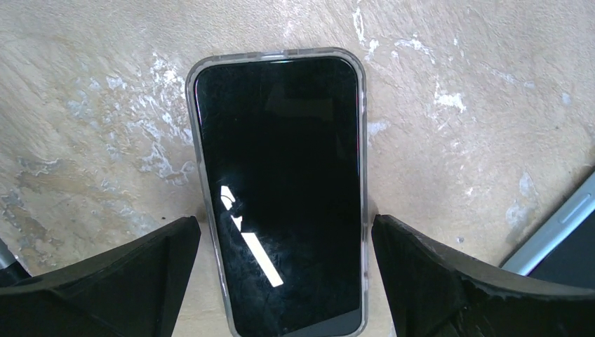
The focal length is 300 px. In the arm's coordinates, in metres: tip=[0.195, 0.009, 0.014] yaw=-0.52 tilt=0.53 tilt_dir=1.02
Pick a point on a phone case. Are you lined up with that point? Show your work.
Phone case: pixel (292, 54)
Going straight down, the gripper lands at: (286, 222)
Offset right in the image ~ 0.004 m
Offset up in the image ~ 0.077 m
Image right, in the arm's axes = (cos(yaw), sin(yaw)) = (cos(-0.52), sin(-0.52)) = (0.868, -0.497)
Image up, in the arm's axes = (-sin(yaw), cos(yaw)) = (0.497, 0.868)
Move = offset right * image right + offset up * image up = 0.004 * (0.868, -0.497) + 0.077 * (0.497, 0.868) = (0.042, 0.065) m
Goal = tip + move = (0.195, 0.009) + (0.042, 0.065) = (0.237, 0.074) m
Distance to move = sqrt(0.042**2 + 0.065**2) = 0.077 m
Lined up (within 0.02 m)? 0.077 >= 0.02, so no
